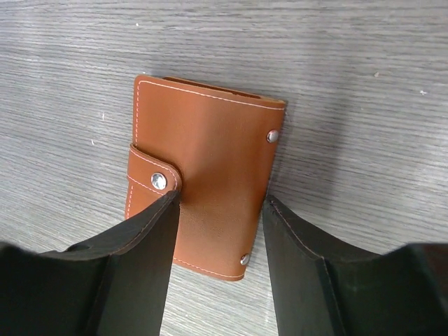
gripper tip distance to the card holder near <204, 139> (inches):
1.4
